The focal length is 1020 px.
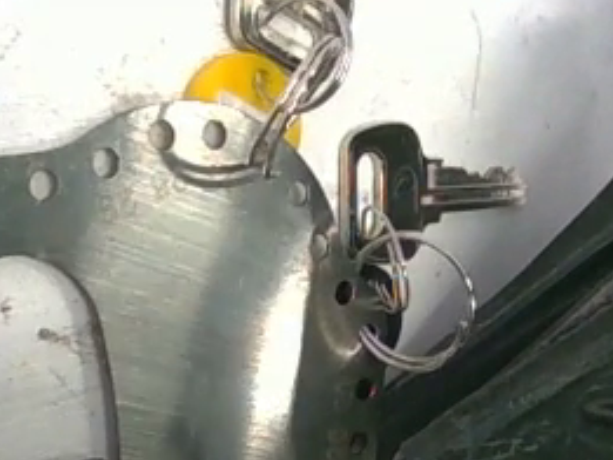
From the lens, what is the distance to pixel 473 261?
0.204 m

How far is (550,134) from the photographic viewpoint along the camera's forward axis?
0.713ft

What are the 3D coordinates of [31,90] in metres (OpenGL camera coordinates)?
(-0.036, 0.018, -0.136)

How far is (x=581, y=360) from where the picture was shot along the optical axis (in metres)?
0.158

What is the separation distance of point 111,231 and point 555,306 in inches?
3.06

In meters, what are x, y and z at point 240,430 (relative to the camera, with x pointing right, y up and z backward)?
(-0.011, -0.033, -0.164)

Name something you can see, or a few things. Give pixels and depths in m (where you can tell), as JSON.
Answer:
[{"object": "round yellow tag", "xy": [233, 78], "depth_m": 0.158}, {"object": "keyring", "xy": [203, 355]}]

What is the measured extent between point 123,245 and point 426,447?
0.059 metres

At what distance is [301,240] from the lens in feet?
0.557

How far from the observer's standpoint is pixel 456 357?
0.590 feet

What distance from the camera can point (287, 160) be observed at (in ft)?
0.547

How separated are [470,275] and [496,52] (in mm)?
43

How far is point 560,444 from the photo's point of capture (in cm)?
16.4

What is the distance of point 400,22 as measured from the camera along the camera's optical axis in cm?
18.4

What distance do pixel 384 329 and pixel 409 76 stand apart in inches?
1.79
